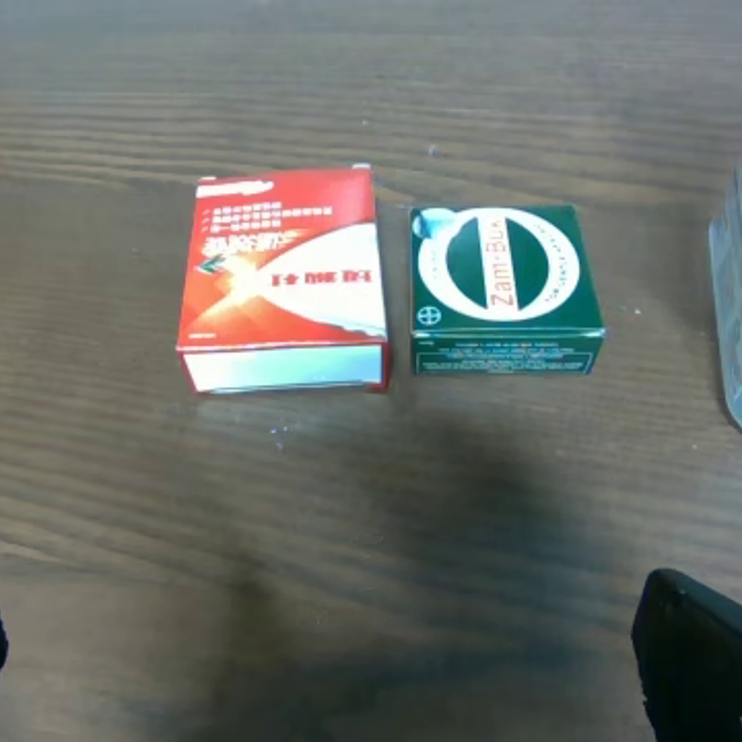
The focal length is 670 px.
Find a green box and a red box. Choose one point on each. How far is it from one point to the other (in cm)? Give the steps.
Green box: at (506, 306), depth ≈ 22.6 cm
Red box: at (285, 328), depth ≈ 22.6 cm
Difference across the image ≈ 7.5 cm
Depth difference = 22.6 - 22.6 = 0.0 cm
Total distance = √(difference across the image² + depth difference²) = √(7.5² + 0.0²) = 7.5 cm
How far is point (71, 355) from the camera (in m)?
0.266
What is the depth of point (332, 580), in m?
0.204
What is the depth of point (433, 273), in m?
0.238
